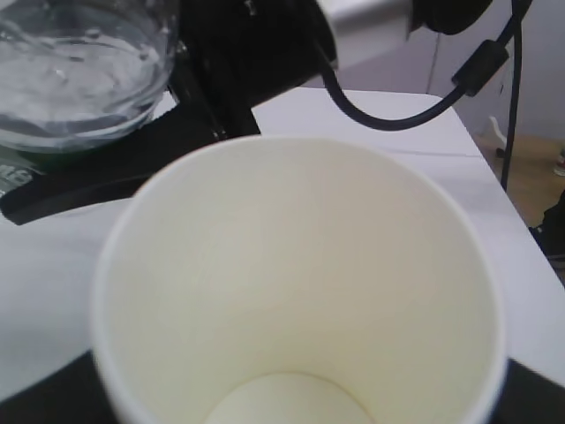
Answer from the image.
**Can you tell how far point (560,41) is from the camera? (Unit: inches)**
approx. 62.5 in

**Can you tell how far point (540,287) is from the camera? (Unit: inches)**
approx. 9.7 in

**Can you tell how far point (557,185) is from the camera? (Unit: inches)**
approx. 62.4 in

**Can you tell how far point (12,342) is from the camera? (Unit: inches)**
approx. 8.2 in

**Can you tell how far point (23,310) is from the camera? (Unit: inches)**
approx. 8.8 in

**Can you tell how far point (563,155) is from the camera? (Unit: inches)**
approx. 66.5 in

